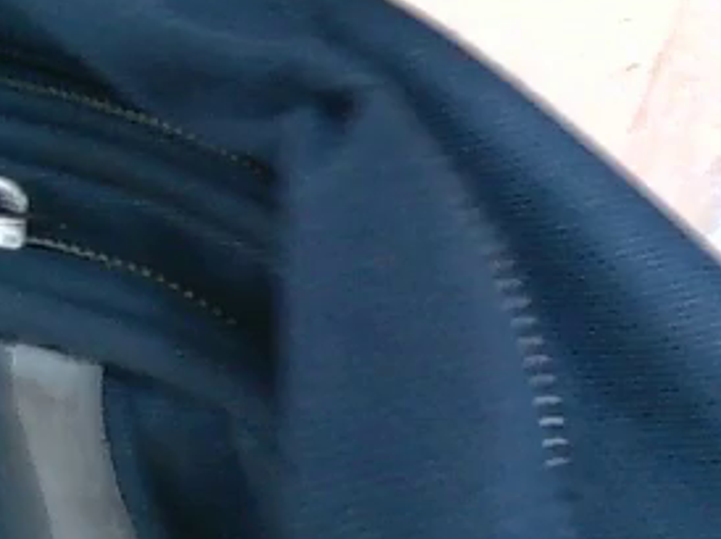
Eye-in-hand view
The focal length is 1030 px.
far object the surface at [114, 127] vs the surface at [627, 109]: surface at [627, 109]
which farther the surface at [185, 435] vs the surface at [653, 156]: surface at [653, 156]
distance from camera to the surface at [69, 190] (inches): 6.0
